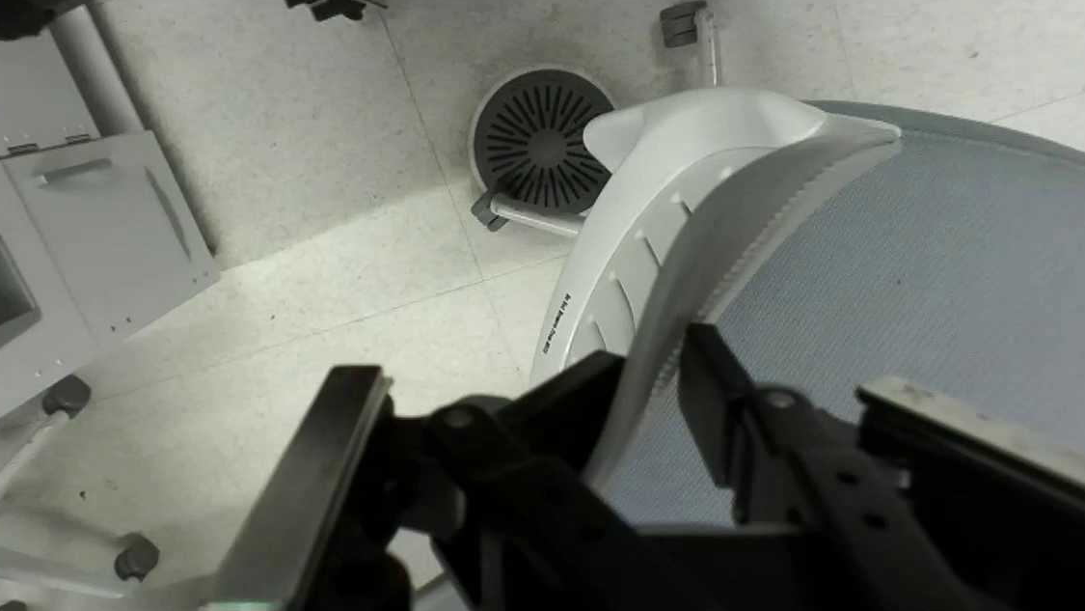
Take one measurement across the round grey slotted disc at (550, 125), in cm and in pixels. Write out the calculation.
Physical size ~ 20.5 cm
Endpoints: (525, 201), (568, 71)
Apparent size = sqrt((568 - 525)**2 + (201 - 71)**2) = 137 px
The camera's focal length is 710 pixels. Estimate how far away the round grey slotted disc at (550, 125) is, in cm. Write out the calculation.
Depth = focal length * physical size / apparent size = 710 * 20.5 / 137 = 106.2 cm
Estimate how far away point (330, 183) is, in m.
1.153
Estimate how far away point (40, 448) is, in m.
1.277
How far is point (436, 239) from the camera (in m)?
1.163
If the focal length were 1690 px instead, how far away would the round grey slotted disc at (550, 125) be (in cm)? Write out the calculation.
Depth = focal length * physical size / apparent size = 1690 * 20.5 / 137 = 252.9 cm
